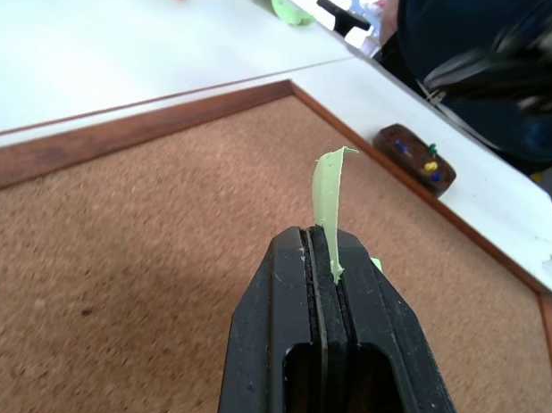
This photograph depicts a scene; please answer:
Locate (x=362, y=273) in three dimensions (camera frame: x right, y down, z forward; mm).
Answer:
(17, 14, 70)

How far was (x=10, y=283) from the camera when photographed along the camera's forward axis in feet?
0.355

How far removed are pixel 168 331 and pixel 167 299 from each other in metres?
0.013

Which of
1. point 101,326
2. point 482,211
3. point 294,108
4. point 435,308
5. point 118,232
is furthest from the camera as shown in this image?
point 482,211

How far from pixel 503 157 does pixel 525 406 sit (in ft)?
1.708

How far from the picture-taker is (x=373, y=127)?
40.3 cm

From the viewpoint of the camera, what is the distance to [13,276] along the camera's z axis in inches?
4.33

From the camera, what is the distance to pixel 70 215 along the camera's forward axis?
134mm

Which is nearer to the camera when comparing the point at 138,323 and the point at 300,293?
the point at 300,293

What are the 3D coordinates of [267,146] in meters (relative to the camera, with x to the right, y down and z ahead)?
(-0.006, -0.041, 0.241)

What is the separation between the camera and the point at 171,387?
0.109 metres

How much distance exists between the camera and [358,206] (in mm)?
244

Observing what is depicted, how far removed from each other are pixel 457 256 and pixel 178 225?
0.701 feet

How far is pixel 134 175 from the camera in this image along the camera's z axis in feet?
0.539

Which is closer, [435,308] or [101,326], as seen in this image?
[101,326]

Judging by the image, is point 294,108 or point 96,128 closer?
point 96,128

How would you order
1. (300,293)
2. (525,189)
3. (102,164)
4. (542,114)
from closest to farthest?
1. (300,293)
2. (102,164)
3. (542,114)
4. (525,189)

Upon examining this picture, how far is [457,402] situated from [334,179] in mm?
141

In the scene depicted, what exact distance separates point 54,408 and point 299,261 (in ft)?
0.264

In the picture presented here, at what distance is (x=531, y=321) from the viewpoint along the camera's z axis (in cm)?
24.8

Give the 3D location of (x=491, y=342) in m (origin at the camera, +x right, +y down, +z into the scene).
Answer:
(0.130, 0.082, 0.207)

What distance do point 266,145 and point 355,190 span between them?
0.243 feet

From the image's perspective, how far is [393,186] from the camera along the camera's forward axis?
11.67 inches
